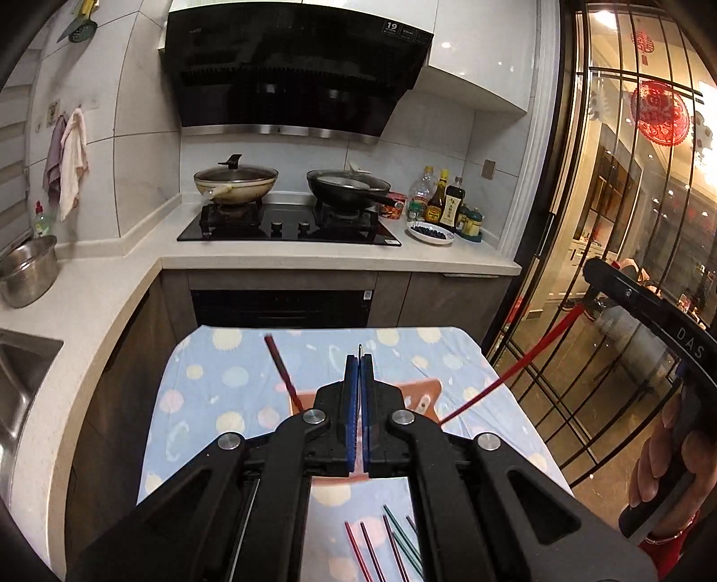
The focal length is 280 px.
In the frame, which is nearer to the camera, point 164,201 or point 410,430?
point 410,430

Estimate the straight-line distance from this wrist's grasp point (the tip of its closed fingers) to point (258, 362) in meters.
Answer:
0.41

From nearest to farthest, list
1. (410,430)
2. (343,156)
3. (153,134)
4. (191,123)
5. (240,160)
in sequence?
1. (410,430)
2. (153,134)
3. (191,123)
4. (240,160)
5. (343,156)

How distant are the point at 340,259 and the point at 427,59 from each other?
78.5cm

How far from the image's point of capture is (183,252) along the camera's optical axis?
2.229 ft

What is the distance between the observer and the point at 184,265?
67.7 cm

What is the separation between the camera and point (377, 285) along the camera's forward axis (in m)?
0.91

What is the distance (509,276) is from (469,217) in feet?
1.10

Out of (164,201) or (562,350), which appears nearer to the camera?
(164,201)

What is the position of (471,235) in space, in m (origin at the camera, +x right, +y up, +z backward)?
(0.529, 0.260, -1.204)

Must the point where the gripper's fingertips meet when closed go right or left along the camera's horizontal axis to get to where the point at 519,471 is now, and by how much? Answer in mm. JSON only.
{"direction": "right", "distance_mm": 39}

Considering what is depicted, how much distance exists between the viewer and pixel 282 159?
3.686ft

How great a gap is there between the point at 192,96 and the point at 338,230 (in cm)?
83.3

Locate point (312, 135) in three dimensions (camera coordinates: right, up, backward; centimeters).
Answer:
(-20.4, 68.1, -106.6)

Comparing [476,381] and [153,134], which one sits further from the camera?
[153,134]

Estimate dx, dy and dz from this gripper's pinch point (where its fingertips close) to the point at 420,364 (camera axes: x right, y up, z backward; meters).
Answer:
(0.130, -0.121, -0.427)

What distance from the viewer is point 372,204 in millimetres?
1013

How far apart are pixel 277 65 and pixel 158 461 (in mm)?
1064

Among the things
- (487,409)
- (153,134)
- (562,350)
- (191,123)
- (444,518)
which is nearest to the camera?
(444,518)

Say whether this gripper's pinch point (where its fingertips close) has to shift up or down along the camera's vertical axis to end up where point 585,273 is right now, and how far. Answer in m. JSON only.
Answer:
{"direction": "up", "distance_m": 0.046}

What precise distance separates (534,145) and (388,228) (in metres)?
0.75

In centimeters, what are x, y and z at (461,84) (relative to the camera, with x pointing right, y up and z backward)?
(40.6, 81.7, -81.3)

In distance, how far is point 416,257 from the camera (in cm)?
90.4

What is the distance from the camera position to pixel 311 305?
2.893 feet

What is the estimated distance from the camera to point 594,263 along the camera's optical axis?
0.13 m

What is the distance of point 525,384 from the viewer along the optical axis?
3.534 feet

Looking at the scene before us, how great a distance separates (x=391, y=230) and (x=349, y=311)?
1.287 ft
